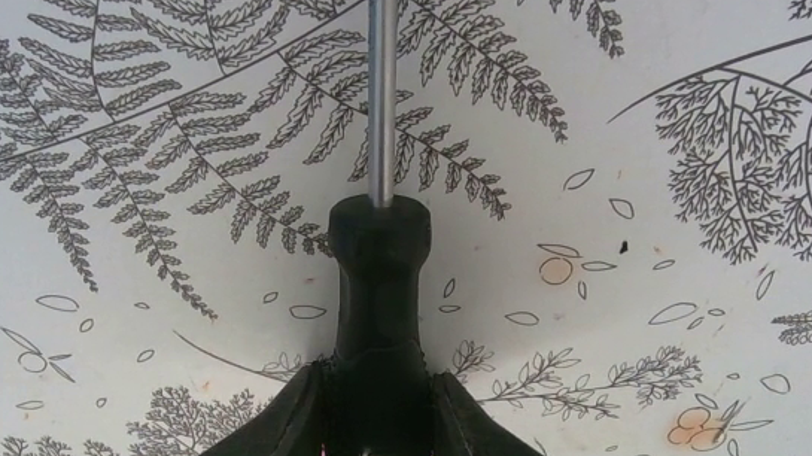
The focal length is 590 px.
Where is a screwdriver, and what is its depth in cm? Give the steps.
Position in the image: (379, 437)
Opposite edges: (330, 247), (429, 247)
Apparent size = 429 - 330 = 99 px
Physical size: about 2.1 cm
Distance = focal length * physical size / apparent size = 590 * 2.1 / 99 = 12.5 cm
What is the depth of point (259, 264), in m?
0.13
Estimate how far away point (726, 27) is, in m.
0.11
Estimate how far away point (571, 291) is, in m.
0.14
